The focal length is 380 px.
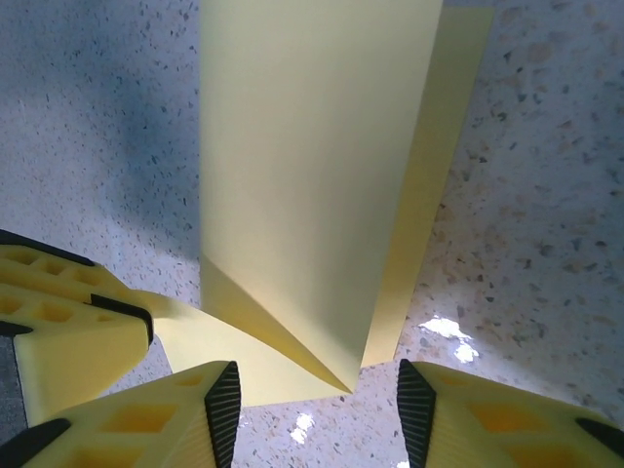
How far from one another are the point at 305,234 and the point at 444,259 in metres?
0.04

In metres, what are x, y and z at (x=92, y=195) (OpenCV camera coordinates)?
(-0.142, -0.027, 0.244)

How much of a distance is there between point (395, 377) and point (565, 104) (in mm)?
88

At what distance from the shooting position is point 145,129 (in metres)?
0.18

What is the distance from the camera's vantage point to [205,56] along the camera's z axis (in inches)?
5.65

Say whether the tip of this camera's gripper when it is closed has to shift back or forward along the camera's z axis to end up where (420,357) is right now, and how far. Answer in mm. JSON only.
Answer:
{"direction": "forward", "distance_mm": 21}

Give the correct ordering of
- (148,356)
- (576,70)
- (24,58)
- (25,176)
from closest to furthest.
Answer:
(576,70), (148,356), (24,58), (25,176)

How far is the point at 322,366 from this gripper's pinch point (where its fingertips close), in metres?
0.04

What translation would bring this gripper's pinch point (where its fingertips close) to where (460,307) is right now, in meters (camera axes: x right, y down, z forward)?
(0.038, -0.016, 0.009)

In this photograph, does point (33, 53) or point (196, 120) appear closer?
point (196, 120)

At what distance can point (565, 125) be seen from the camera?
7.9 cm

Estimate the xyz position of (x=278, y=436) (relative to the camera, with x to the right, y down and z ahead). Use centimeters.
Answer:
(-1.6, 8.9, 17.0)

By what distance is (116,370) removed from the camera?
125 mm

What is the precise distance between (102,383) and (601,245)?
0.466 feet

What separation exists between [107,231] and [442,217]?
216mm

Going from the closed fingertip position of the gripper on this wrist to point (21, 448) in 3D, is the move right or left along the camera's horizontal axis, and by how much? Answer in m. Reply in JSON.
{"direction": "left", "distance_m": 0.044}

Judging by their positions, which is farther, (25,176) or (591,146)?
(25,176)

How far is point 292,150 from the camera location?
12.1 centimetres

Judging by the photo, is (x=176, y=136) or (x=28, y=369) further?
(x=176, y=136)

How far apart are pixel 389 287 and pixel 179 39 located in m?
0.13

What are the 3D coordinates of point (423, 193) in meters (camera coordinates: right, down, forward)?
(0.029, -0.012, 0.100)

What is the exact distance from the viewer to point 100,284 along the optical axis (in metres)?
0.14

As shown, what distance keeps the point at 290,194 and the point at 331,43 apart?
4.6cm

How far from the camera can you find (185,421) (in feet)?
0.20

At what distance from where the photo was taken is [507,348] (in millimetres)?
97

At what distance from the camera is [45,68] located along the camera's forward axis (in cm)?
24.7

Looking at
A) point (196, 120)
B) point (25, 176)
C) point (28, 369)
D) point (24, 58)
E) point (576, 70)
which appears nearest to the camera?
point (576, 70)
